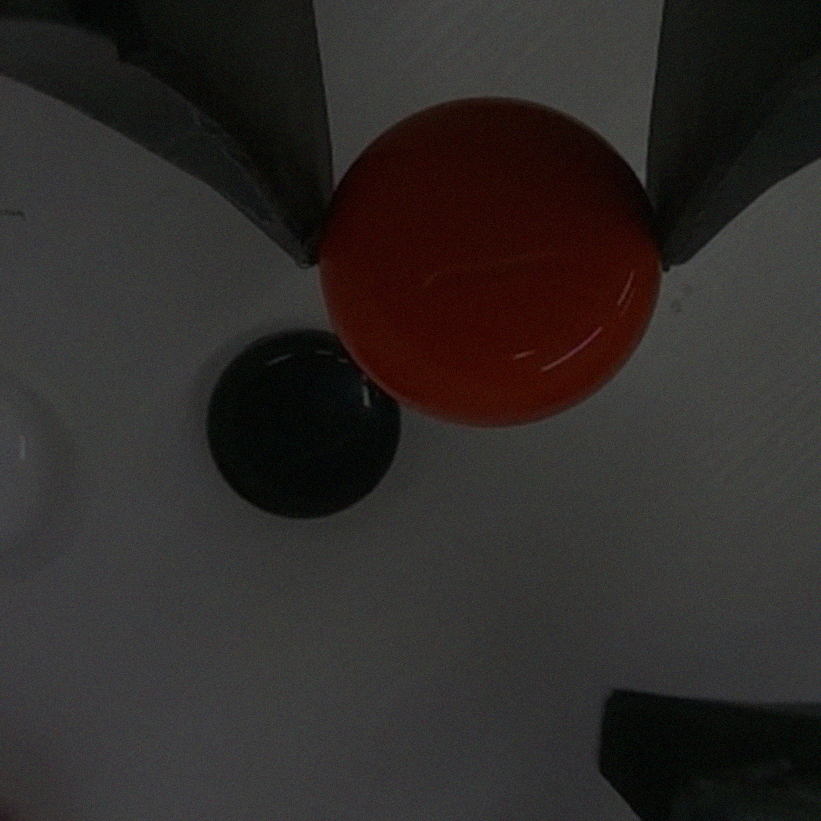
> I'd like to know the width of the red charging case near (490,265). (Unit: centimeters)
4.6
